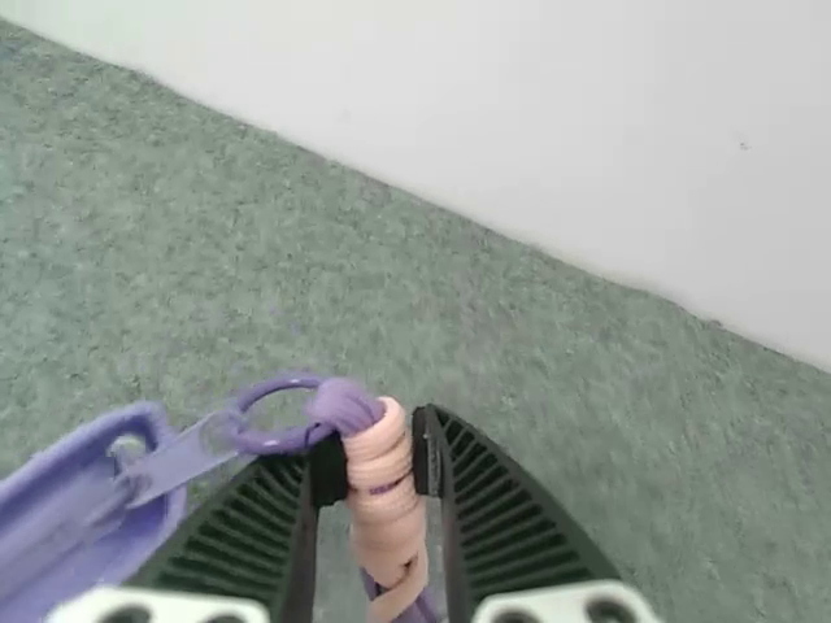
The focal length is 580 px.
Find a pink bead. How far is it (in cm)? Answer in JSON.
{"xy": [379, 474], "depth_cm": 12.1}
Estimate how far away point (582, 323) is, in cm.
40.1
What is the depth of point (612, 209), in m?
0.395
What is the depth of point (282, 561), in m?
0.085
